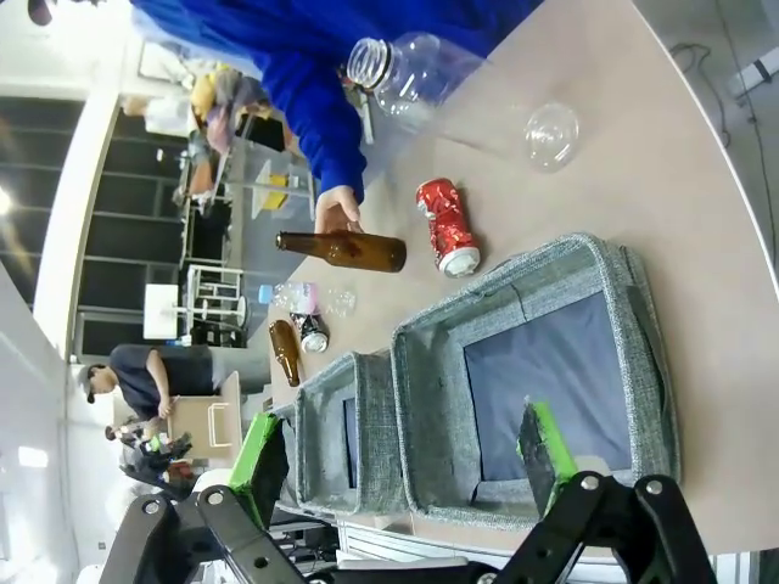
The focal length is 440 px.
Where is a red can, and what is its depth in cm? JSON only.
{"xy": [458, 256], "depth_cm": 49.4}
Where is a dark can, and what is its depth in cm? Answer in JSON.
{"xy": [314, 340], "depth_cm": 90.0}
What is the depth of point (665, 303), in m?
0.314
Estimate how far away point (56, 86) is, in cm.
424.8
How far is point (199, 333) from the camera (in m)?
4.509
